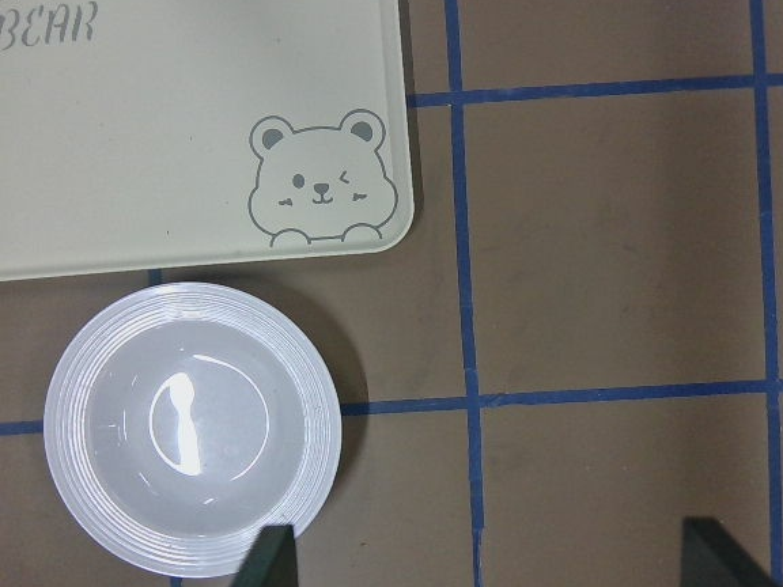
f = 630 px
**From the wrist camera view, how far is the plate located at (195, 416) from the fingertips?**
That's about 0.39 m.

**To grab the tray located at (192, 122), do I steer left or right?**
Confirmed: left.

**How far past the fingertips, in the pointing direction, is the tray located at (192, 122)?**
I'd say 0.34 m.

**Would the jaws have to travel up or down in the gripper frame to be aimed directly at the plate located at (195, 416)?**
The gripper should go down.

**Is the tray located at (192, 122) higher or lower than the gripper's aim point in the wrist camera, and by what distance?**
Offset is 0.17 m up.

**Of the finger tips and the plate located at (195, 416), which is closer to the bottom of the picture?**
The finger tips are closer to the bottom edge than the plate located at (195, 416).

